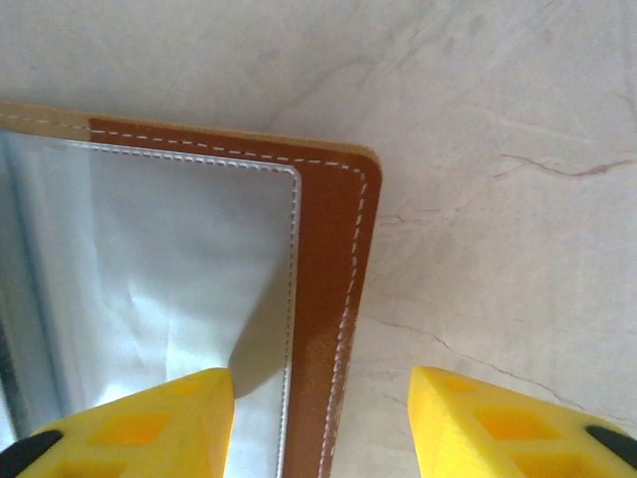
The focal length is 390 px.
Estimate how far from the lens the point at (542, 65) is.
Answer:
I'd estimate 0.081 metres.
Tell me how far into the scene the point at (240, 455) sits, measured from the camera.
Answer:
That's 0.119 metres.
Estimate the real-world distance between the point at (437, 147) and the point at (509, 343).
Answer:
Just about 0.060 metres.
Tell me which of the point at (408, 455) and the point at (437, 147) is more distant from the lens.
Answer:
The point at (408, 455).
What's the depth to the point at (509, 343)?
Answer:
0.108 metres, roughly.
the depth at the point at (297, 31)?
Answer:
Depth: 0.078 metres.
Estimate how far from the lens the point at (88, 262) is.
Answer:
Depth: 0.095 metres.
